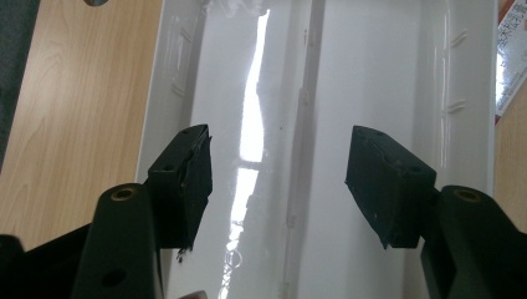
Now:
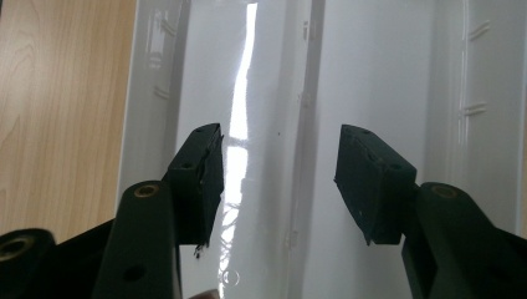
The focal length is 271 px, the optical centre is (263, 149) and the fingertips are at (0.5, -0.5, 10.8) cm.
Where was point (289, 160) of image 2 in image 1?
[288, 153]
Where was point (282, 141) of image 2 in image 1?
[284, 135]
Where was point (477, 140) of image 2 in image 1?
[458, 135]
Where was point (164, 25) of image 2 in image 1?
[183, 32]
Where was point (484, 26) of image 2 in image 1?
[462, 34]
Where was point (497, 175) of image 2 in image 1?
[475, 166]
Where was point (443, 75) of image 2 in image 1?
[428, 77]
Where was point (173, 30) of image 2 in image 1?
[190, 37]
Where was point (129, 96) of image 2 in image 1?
[150, 91]
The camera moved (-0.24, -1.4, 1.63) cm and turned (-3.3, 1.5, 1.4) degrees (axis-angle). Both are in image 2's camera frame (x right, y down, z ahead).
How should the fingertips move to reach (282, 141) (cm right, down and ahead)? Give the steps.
Same point in image 1: (284, 135)
Lens distortion: small
With the camera's turn undone = (284, 135) rotated by (3.3, -1.5, -1.4) degrees = (276, 119)
Parallax in y = 119 - 141 = -22 px
Pixels from centre = 119 - 149 = -30 px
Depth = (focal length * move down - pixels from centre * move ahead) / parallax = (271 * (-1.4) - (-30) * 1.63) / (-22) = (-379.4 - (-48.9)) / (-22) = -330.5 / (-22) = 15.0 cm
Right of the camera = (x - centre x) * depth / focal length = (282 - 263) * 15.0 / 271 = 1.1 cm
Down from the camera = (y - centre y) * depth / focal length = (141 - 149) * 15.0 / 271 = -0.4 cm
Offset = (right, down, depth) - fingertips = (1.1, -0.4, 15.0) - (0.5, -0.5, 10.8) = (0.6, 0.1, 4.2) cm
Between the fingers? no
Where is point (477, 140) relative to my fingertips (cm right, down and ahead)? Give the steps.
Same point in image 1: (458, 135)
Lens distortion: small
With the camera's turn undone = (458, 135) rotated by (3.3, -1.5, -1.4) degrees = (448, 115)
Parallax in x = 448 - 477 = -29 px
Pixels from centre = 448 - 263 = 185 px
Depth = (focal length * move right - pixels from centre * move ahead) / parallax = (271 * (-0.24) - 185 * 1.63) / (-29) = (-65.04 - 301.55) / (-29) = -366.59 / (-29) = 12.6 cm
Right of the camera: about 10.1 cm
Down from the camera: about -0.5 cm
Offset = (right, down, depth) - fingertips = (10.1, -0.5, 12.6) - (0.5, -0.5, 10.8) = (9.6, 0.0, 1.8) cm
Between the fingers? no
